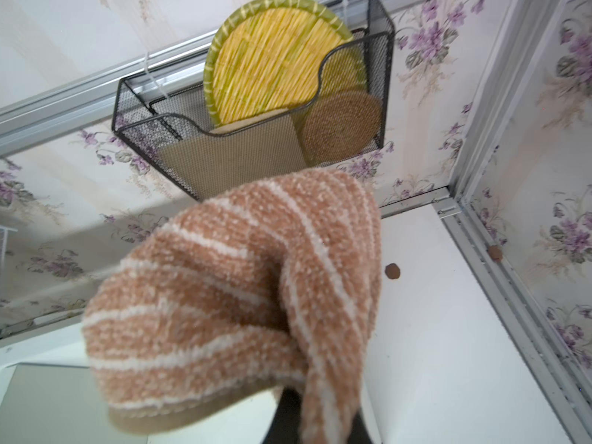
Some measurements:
- camera depth of the spot at pixel (247, 227): 8.5 cm
- camera-to-spot at pixel (590, 139) distance: 29.2 cm
- the spot at pixel (325, 128) camera range: 29.2 cm
- the spot at pixel (498, 342) depth: 38.7 cm
